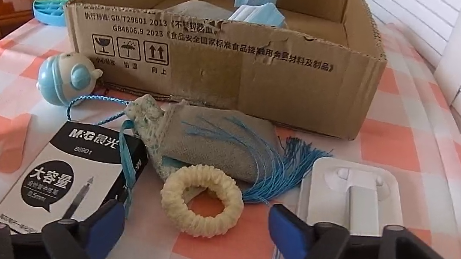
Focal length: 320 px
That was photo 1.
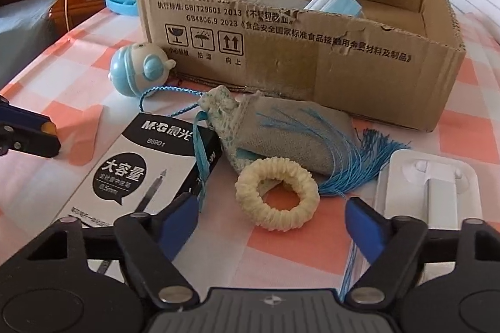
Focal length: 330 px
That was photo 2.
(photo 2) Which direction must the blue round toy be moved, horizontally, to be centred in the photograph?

right

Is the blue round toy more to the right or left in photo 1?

left

